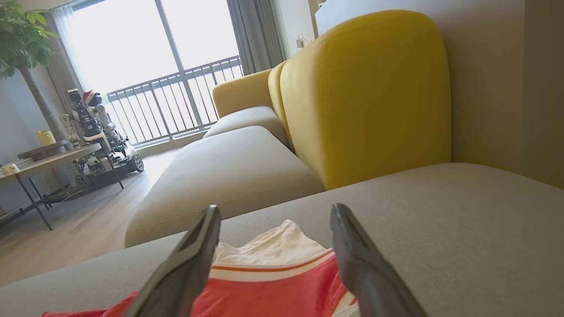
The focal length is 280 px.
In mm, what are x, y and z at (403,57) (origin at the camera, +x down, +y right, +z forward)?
(-213, 258, 596)

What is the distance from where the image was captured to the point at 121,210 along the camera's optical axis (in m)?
1.826

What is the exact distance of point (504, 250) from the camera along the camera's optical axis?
283 millimetres

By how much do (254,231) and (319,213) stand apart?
0.108m

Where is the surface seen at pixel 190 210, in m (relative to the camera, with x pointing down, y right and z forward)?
(0.139, -0.245, 0.727)

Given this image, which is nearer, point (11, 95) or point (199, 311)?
point (199, 311)

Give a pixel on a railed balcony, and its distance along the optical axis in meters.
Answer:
[176, 100], 3.398 meters

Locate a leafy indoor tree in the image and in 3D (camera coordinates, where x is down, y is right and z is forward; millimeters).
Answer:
[8,39], at (-1028, -2349, 2204)

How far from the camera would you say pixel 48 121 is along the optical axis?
2.637 meters

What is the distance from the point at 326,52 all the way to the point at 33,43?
296.0 cm

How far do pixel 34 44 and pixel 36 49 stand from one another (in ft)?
0.129

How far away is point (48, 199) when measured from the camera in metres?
2.308

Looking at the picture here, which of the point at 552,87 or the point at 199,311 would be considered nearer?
the point at 199,311

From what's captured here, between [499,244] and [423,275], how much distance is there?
92 mm

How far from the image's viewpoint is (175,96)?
3384mm

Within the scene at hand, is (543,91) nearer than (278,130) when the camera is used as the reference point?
Yes

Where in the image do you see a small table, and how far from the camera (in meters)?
[49,161], 1.886 meters

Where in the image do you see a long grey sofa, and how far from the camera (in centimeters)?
(471, 233), 31.9 centimeters

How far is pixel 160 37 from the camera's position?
3171mm

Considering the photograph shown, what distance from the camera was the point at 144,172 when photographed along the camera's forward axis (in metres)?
2.659

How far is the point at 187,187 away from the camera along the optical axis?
82.7 centimetres
